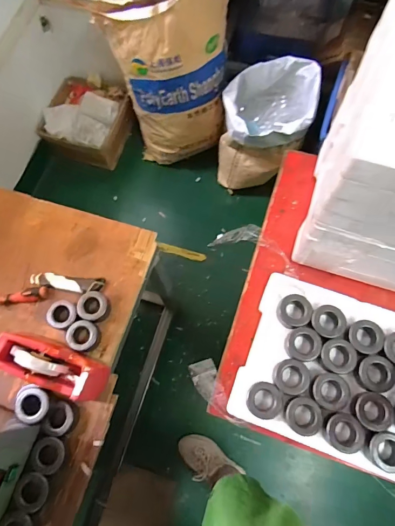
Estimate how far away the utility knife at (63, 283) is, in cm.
76.3
